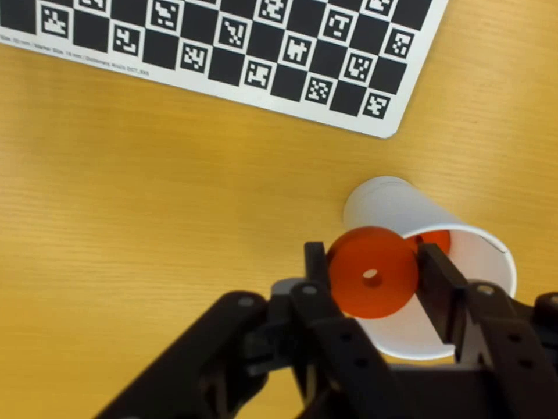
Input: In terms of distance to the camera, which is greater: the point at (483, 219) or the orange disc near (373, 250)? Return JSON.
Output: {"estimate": "point at (483, 219)"}
